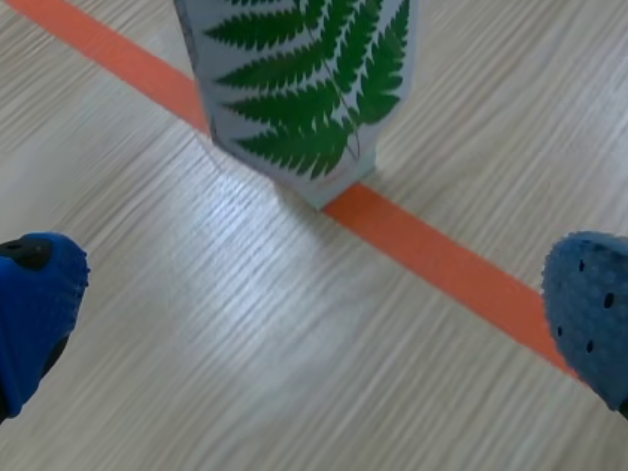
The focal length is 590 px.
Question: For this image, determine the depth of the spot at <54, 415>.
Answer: ~19.9 cm

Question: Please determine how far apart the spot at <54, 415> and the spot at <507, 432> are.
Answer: ~15.2 cm

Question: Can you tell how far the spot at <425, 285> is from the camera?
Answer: ~21.2 cm

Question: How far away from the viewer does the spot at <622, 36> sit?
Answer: ~25.4 cm

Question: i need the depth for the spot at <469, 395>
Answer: ~19.5 cm

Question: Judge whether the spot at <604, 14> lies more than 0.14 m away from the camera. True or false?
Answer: true

